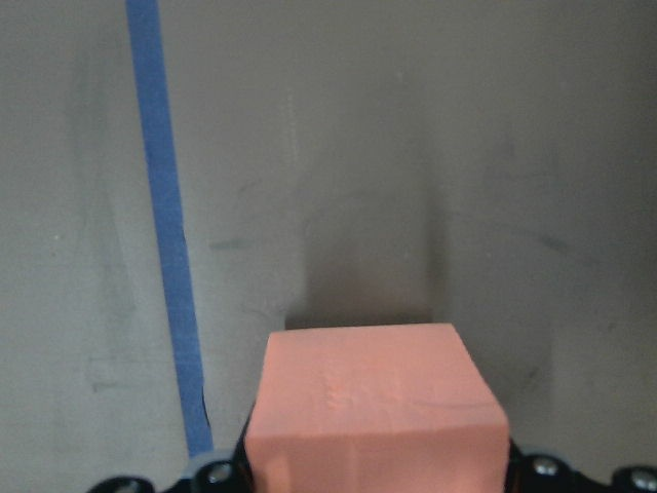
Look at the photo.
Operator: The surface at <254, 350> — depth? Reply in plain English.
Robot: The surface at <254, 350> appears at a camera distance of 17.4 centimetres.
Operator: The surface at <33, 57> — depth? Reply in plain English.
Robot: The surface at <33, 57> appears at a camera distance of 15.2 centimetres.
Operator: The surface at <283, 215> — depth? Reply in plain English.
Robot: The surface at <283, 215> appears at a camera distance of 16.2 centimetres.
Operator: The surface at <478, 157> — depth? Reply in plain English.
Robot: The surface at <478, 157> appears at a camera distance of 15.6 centimetres.
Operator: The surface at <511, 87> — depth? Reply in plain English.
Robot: The surface at <511, 87> appears at a camera distance of 15.1 centimetres.
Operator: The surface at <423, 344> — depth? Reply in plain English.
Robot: The surface at <423, 344> appears at a camera distance of 15.0 centimetres.
